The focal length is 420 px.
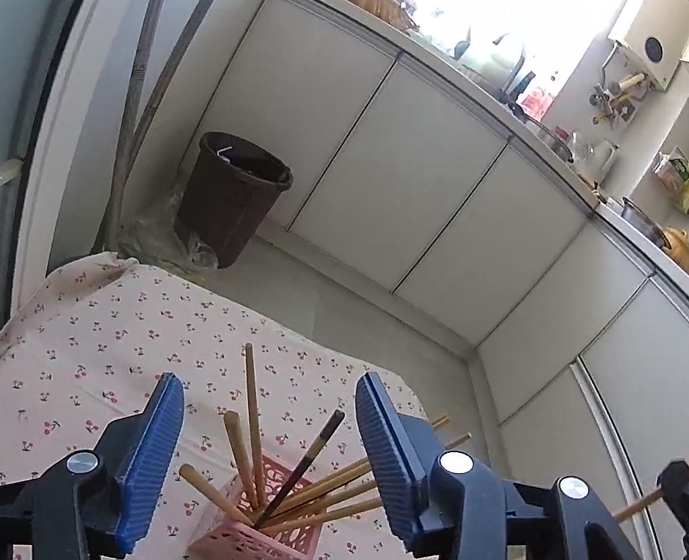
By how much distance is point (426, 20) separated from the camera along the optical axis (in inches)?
57.67

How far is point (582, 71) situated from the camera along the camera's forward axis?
1463 millimetres

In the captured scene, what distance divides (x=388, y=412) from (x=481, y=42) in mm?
1694

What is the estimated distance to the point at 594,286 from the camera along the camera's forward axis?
1.087 metres

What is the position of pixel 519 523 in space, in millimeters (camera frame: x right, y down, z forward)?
(37, 48, 68)

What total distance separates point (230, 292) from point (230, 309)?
500mm

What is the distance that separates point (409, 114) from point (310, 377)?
0.847m

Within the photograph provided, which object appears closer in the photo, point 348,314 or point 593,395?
point 593,395

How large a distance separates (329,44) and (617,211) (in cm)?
109.4

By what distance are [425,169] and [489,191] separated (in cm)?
21.4

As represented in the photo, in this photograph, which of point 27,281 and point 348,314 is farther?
point 348,314

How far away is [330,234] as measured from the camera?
1.307 meters

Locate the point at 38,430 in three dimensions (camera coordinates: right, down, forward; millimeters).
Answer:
(-272, 140, 284)

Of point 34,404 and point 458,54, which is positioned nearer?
point 34,404

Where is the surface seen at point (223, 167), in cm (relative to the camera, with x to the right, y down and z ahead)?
(-27.6, -26.5, 91.8)

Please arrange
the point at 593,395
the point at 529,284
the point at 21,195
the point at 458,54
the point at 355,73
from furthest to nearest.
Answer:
1. the point at 458,54
2. the point at 529,284
3. the point at 355,73
4. the point at 593,395
5. the point at 21,195

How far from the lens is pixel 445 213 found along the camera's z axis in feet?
4.104

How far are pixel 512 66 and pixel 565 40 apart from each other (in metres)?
0.425

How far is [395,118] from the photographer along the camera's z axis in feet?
3.671

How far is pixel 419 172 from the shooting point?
1194 millimetres

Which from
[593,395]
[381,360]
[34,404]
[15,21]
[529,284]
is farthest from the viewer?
[529,284]

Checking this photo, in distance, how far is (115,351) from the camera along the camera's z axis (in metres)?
0.409

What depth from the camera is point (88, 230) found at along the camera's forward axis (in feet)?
2.362
